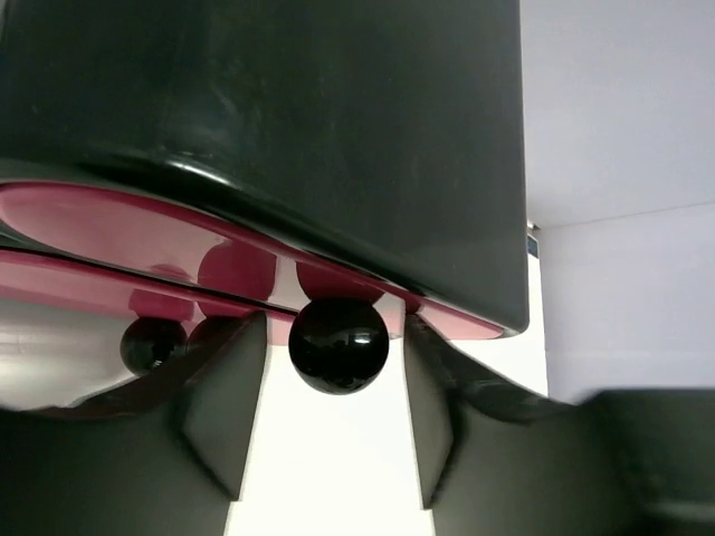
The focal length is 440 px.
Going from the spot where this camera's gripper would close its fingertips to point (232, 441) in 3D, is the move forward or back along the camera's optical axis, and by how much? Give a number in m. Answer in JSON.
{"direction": "back", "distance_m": 0.041}

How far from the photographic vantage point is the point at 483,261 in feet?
0.483

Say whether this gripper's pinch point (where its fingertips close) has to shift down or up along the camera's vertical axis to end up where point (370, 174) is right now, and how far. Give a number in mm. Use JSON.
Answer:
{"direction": "up", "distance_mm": 40}

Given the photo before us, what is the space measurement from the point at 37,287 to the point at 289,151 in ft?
0.377

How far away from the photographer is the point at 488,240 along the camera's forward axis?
0.153 meters

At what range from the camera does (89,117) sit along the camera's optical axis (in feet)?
0.212

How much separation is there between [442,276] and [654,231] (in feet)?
2.635

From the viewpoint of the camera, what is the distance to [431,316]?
0.143 meters

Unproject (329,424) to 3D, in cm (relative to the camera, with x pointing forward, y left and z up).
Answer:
(34.3, 1.6, -12.0)

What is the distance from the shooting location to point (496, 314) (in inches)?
5.96

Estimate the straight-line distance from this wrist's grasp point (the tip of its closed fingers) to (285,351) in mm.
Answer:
178

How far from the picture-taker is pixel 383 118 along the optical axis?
0.111 m

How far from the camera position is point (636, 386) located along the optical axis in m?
0.723

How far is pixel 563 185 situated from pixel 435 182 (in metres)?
0.603

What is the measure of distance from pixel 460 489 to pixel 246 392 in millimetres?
71

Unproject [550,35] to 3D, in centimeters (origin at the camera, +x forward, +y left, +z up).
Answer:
(35.4, -16.4, 19.4)

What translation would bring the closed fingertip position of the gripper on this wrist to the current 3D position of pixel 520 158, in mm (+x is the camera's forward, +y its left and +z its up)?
(41, -80, 66)

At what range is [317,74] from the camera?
0.094 metres

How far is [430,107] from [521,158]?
0.255ft

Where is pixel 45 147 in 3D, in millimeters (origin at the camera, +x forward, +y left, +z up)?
(63, 44, 18)

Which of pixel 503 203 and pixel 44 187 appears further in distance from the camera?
pixel 503 203

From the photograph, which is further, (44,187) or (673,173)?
(673,173)

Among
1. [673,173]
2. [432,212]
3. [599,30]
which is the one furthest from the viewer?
[673,173]

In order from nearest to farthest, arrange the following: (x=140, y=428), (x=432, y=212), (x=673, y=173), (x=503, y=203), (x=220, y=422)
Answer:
(x=140, y=428) → (x=220, y=422) → (x=432, y=212) → (x=503, y=203) → (x=673, y=173)

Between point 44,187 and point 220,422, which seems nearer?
point 44,187

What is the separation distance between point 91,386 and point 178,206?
0.192 m

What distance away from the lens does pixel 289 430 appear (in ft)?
1.028
